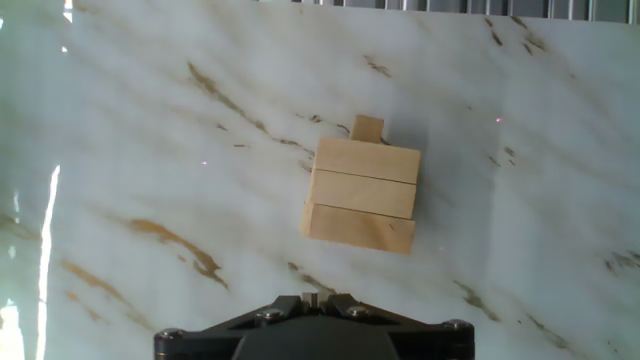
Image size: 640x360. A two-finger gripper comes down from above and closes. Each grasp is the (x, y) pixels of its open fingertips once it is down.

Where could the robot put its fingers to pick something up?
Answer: [[301, 183], [415, 202]]

